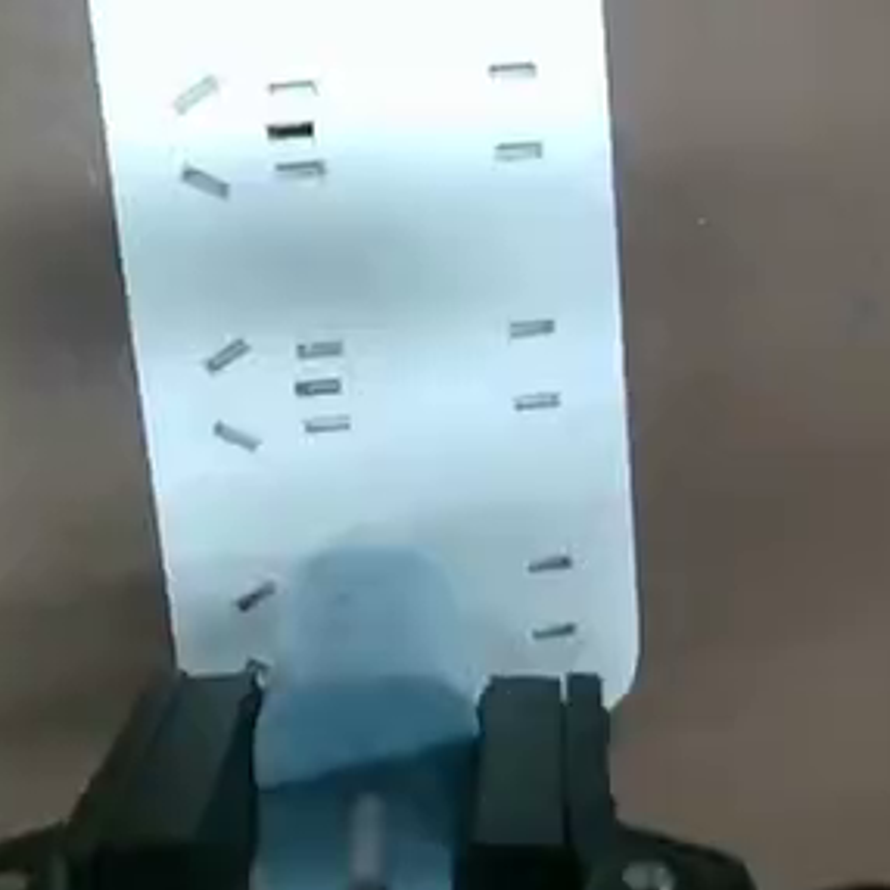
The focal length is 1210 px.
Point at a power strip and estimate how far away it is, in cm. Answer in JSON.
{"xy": [346, 129], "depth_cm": 19.2}
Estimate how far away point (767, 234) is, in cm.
22.4
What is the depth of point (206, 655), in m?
0.21
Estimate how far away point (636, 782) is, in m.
0.24
